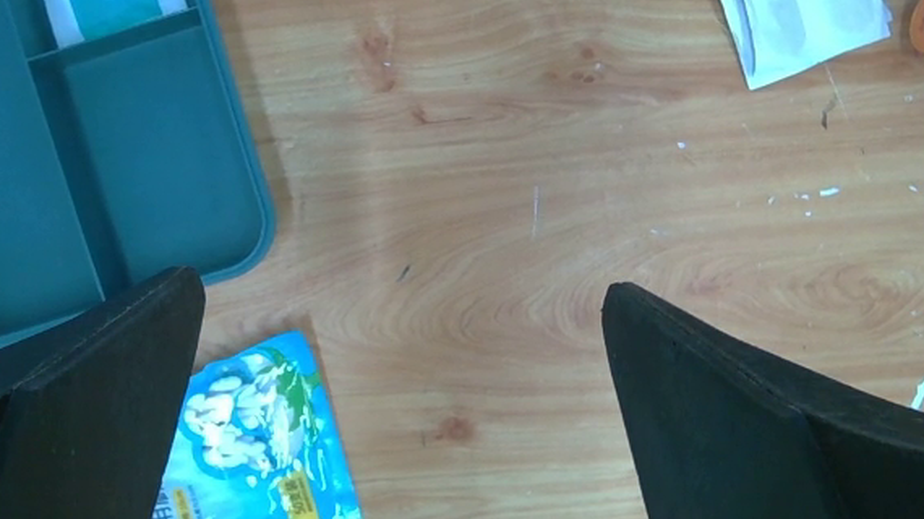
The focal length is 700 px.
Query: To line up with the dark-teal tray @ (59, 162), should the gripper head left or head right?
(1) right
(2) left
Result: 2
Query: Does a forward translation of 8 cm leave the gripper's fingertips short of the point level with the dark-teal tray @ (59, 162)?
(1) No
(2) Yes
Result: 2
